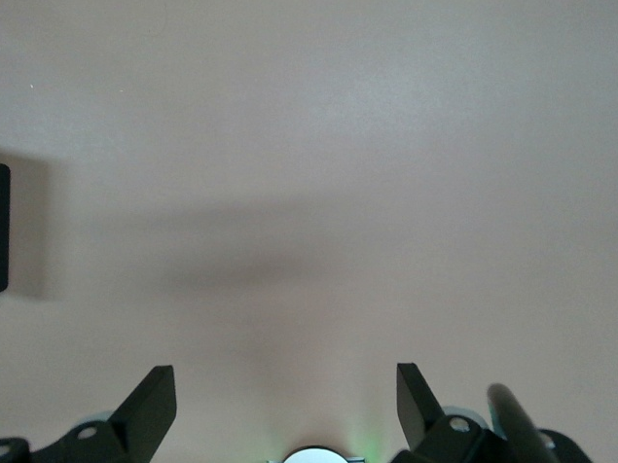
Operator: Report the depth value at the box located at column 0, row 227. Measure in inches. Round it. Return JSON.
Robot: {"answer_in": 24}
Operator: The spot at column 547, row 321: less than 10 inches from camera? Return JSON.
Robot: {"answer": false}
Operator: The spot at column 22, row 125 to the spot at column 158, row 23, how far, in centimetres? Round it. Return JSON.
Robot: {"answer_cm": 28}
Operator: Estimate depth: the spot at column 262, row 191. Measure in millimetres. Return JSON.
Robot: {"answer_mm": 606}
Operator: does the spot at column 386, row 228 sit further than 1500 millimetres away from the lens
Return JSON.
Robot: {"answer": false}
